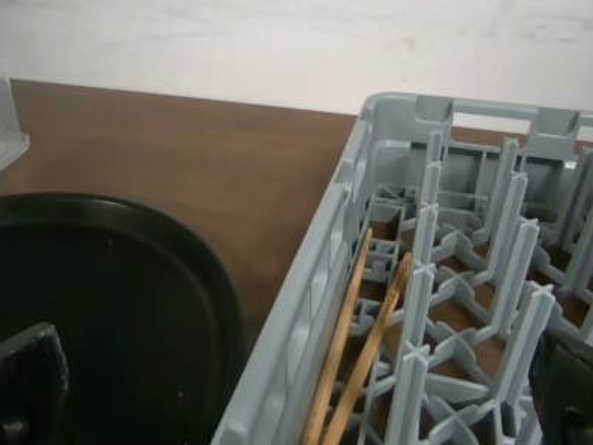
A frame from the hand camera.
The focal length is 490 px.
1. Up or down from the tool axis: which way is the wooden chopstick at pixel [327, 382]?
down
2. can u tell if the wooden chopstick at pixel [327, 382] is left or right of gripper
right
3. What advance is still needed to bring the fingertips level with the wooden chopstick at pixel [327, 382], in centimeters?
11.6
